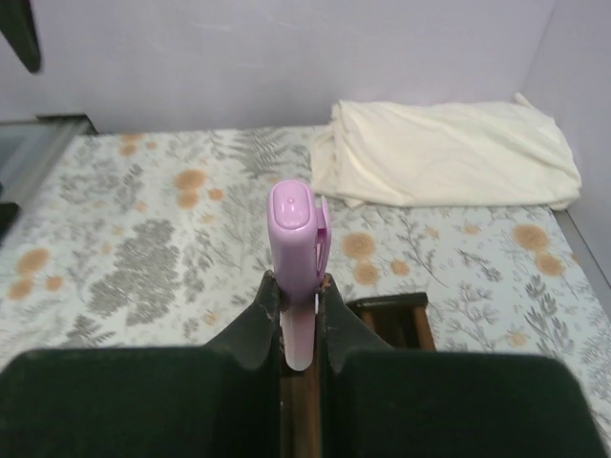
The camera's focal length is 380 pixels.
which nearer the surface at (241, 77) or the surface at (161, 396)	The surface at (161, 396).
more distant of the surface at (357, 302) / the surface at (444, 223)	The surface at (444, 223).
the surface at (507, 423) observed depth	1.2 inches.
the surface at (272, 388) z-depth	2.9 inches.
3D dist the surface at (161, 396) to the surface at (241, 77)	24.6 inches.
